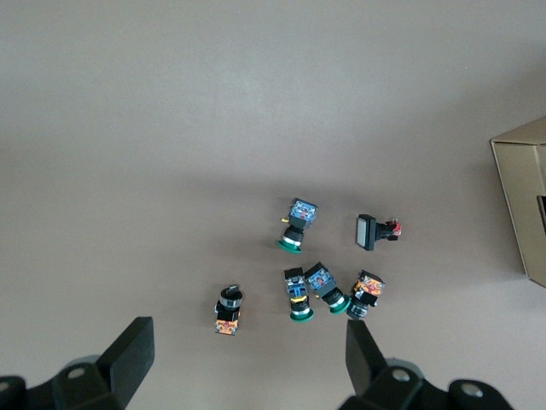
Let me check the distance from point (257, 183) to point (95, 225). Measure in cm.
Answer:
25.9cm
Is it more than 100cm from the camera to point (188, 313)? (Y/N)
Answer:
N
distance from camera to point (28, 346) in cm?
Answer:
55.0cm
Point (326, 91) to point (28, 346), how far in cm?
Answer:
63.6cm
